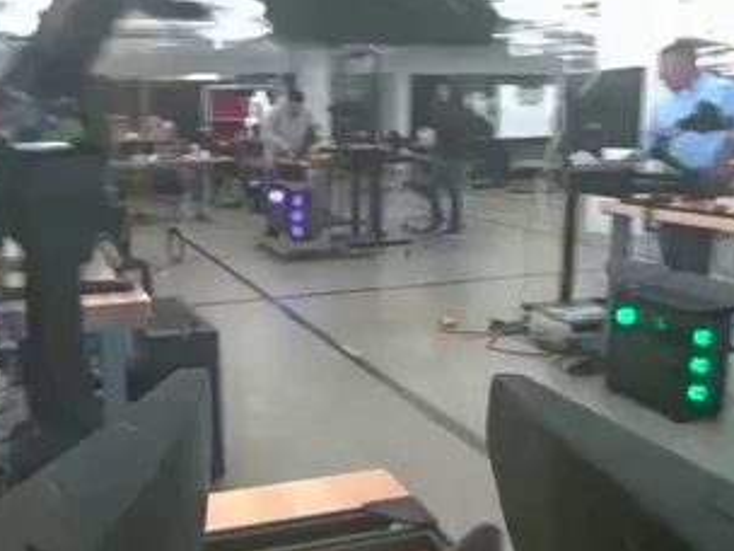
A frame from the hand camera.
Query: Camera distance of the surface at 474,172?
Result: ~546.2cm
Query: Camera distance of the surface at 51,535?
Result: ~6.0cm
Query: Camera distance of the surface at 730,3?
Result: ~434.1cm
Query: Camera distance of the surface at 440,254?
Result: ~570.2cm
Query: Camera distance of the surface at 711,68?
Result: ~383.3cm
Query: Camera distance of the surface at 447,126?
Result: ~539.7cm
